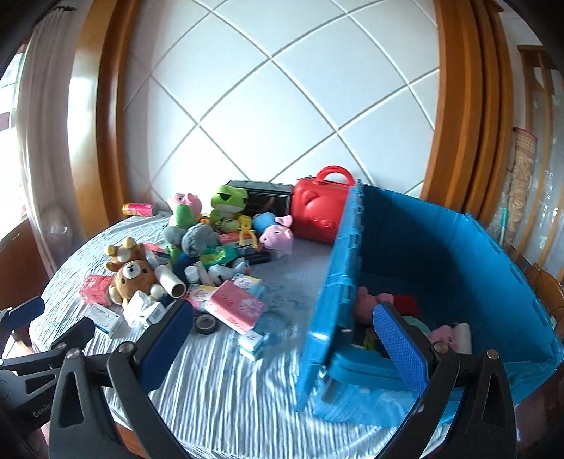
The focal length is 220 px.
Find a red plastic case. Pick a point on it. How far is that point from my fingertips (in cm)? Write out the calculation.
Where the fingertips would meet: pixel (283, 298), depth ≈ 12.9 cm
Red plastic case: pixel (318, 200), depth ≈ 75.4 cm
Forward = object depth − fingertip depth = 75.4 − 12.9 = 62.5 cm
Right of the fingertips ≈ 12.8 cm
Down from the fingertips ≈ -17.5 cm
Distance = √(forward² + right² + down²) = √(62.5² + 12.8² + (-17.5)²) = 66.2 cm
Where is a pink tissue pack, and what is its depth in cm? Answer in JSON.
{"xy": [230, 303], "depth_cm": 45.3}
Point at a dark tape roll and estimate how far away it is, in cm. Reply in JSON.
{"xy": [206, 324], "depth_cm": 47.0}
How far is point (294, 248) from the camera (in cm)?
80.6
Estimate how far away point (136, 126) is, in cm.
79.9
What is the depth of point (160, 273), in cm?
49.3
